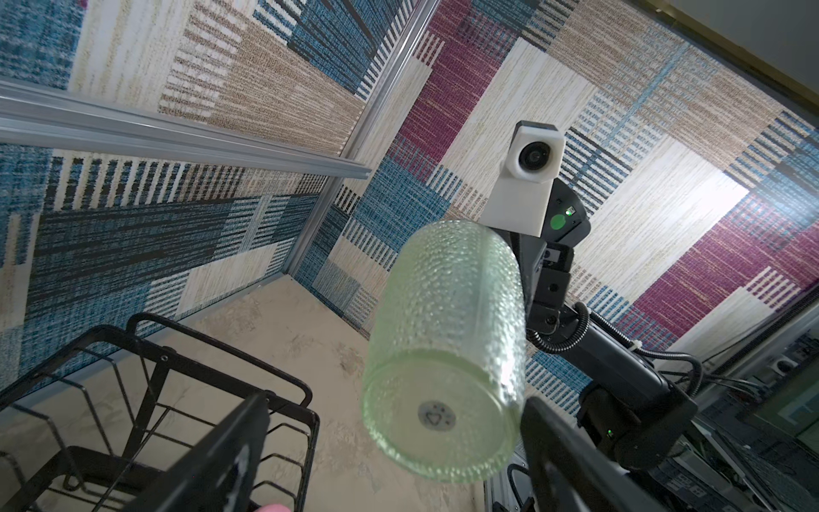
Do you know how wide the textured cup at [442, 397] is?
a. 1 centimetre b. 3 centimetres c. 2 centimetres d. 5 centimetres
d.
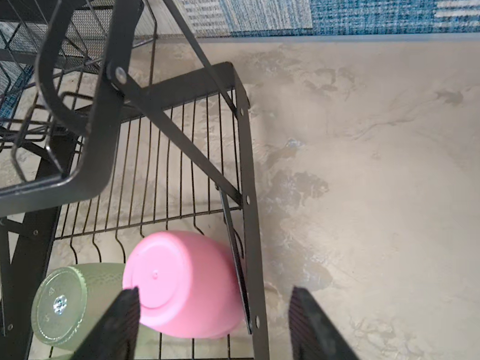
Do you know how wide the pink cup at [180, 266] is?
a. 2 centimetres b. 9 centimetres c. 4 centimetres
b.
